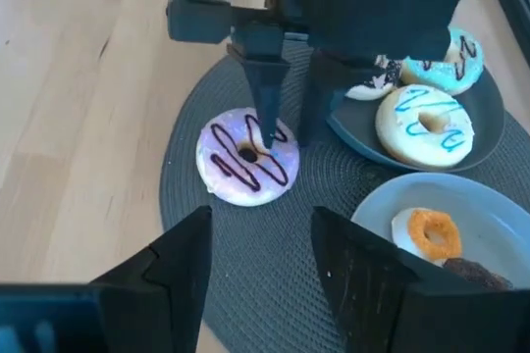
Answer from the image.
Query: Where does the tiny orange donut at [430, 222] sit laterally compared with the fingertips? Reply in plain English.
Result: The left/right displacement of the tiny orange donut at [430, 222] relative to the tool tip is 14.1 centimeters right.
Query: Which is nearer the gripper: the light grey plate at [502, 231], or the dark plate at [351, 121]? Reply in plain English.
Result: Weighing the light grey plate at [502, 231] against the dark plate at [351, 121], the one closer to the hand is the dark plate.
Query: What's the forward offset of the tiny orange donut at [430, 222] from the fingertips along the tool axis? Reply in plain English.
Result: In the gripper's forward direction, the gap from the tips to the tiny orange donut at [430, 222] measures 11.7 centimeters.
